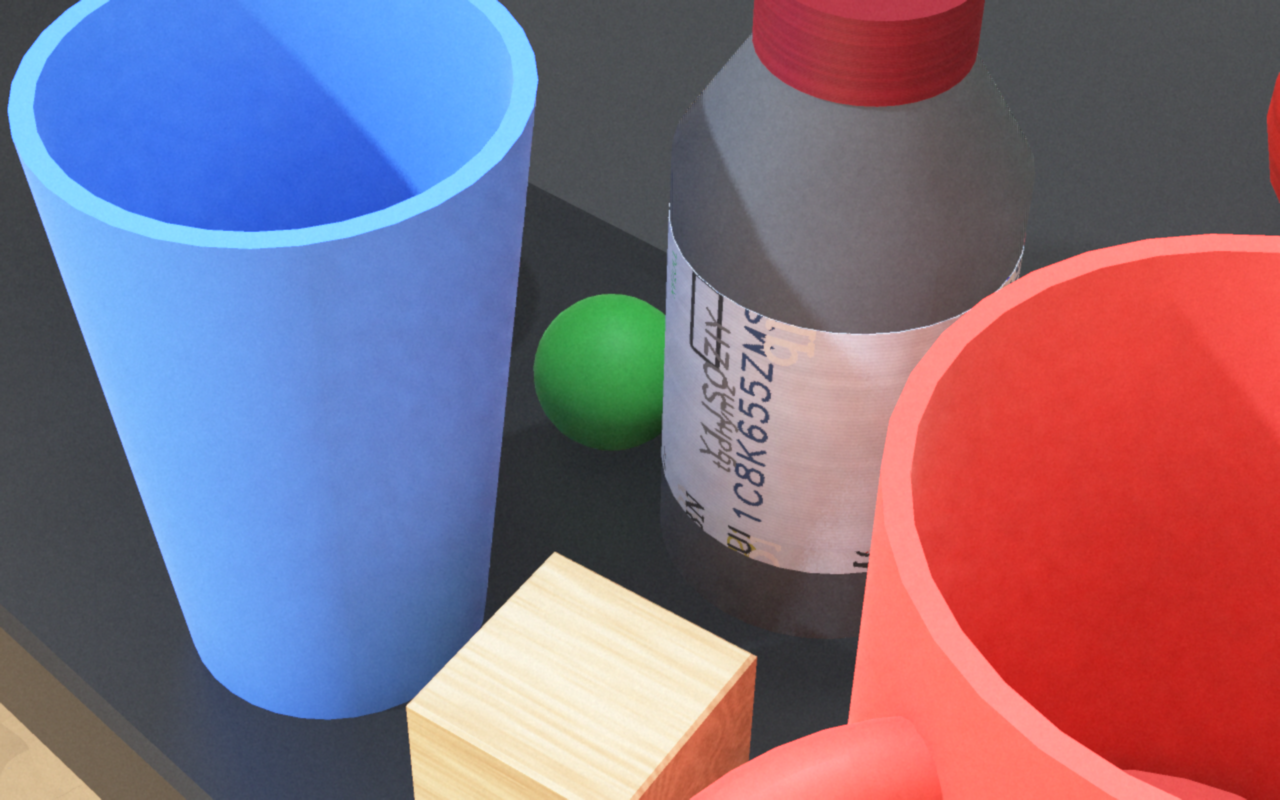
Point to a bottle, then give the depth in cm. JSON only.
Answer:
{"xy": [821, 286], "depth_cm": 29.0}

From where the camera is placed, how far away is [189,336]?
263 mm

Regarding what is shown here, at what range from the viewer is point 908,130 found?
28.4 centimetres

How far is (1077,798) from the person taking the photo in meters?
0.198

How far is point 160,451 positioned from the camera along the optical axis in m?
0.286

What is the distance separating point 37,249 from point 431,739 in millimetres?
159

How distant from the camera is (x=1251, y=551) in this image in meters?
0.282

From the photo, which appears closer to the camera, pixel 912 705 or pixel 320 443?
pixel 912 705

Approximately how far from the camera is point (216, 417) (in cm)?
27.4

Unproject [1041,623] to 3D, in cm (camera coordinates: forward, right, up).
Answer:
(29.0, 5.3, -3.0)

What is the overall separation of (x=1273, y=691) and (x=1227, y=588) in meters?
0.020

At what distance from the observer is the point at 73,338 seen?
1.264 feet

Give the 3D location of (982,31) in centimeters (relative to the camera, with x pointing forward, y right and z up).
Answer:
(44.6, 7.0, 7.5)

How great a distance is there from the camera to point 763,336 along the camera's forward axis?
0.299 meters

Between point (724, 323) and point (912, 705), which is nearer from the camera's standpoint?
point (912, 705)

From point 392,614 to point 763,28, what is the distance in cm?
9.7

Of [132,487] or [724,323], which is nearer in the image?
[724,323]

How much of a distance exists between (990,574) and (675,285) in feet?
0.215
